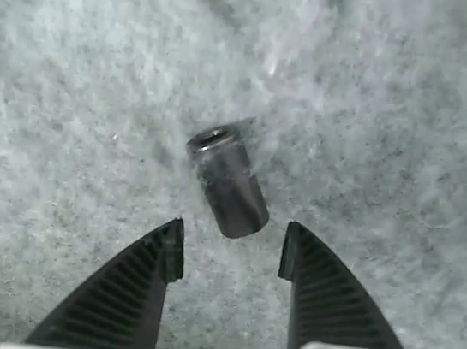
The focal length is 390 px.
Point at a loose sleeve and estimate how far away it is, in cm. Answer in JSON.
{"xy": [227, 182], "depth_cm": 12.2}
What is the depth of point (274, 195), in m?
0.141
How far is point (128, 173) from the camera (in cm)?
13.8
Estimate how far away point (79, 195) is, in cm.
14.1
